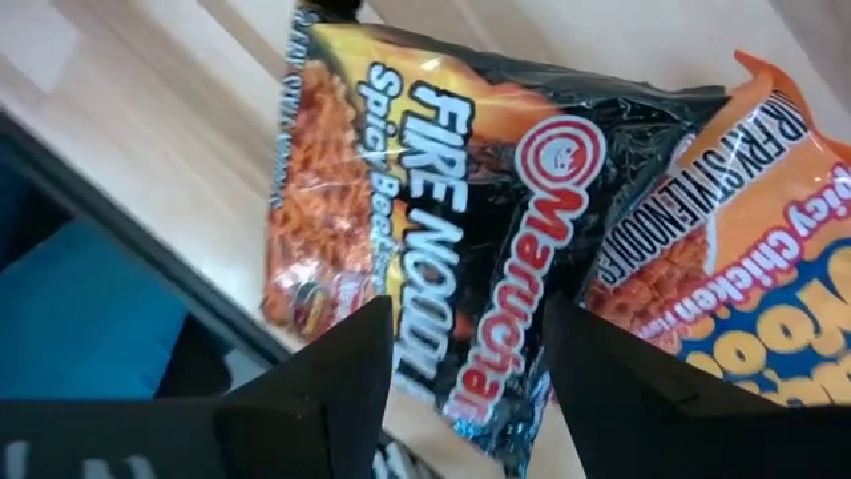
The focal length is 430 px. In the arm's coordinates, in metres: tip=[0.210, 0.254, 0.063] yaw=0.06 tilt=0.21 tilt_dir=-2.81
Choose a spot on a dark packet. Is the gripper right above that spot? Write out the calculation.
Dark packet: pixel (439, 200)
Going straight down, the gripper lands at: (479, 293)
Offset right in the picture: about -0.012 m
Offset up in the picture: about 0.025 m
Picture right, in the arm's axes = (cos(yaw), sin(yaw)) = (cos(0.06), sin(0.06)) = (0.998, 0.060)
Picture up, in the arm's axes = (-sin(yaw), cos(yaw)) = (-0.060, 0.998)
Move = offset right * picture right + offset up * picture up = -0.012 * (0.998, 0.060) + 0.025 * (-0.060, 0.998) = (-0.013, 0.024) m
New position = tip + move = (0.210, 0.254) + (-0.013, 0.024) = (0.197, 0.278) m
Distance to move = sqrt((-0.013)^2 + 0.024^2) = 0.027 m
Lined up (within 0.02 m)? 0.027 >= 0.02, so no
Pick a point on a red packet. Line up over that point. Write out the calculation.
Red packet: pixel (745, 266)
Going straight down, the gripper lands at: (479, 293)
Offset right in the picture: about 0.073 m
Offset up in the picture: about 0.005 m
Picture right, in the arm's axes = (cos(yaw), sin(yaw)) = (cos(0.06), sin(0.06)) = (0.998, 0.060)
Picture up, in the arm's axes = (-sin(yaw), cos(yaw)) = (-0.060, 0.998)
Move = offset right * picture right + offset up * picture up = 0.073 * (0.998, 0.060) + 0.005 * (-0.060, 0.998) = (0.073, 0.009) m
New position = tip + move = (0.210, 0.254) + (0.073, 0.009) = (0.283, 0.263) m
Distance to move = sqrt(0.073^2 + 0.009^2) = 0.074 m
Lined up to begin with (within 0.02 m)? 0.074 >= 0.02, so no
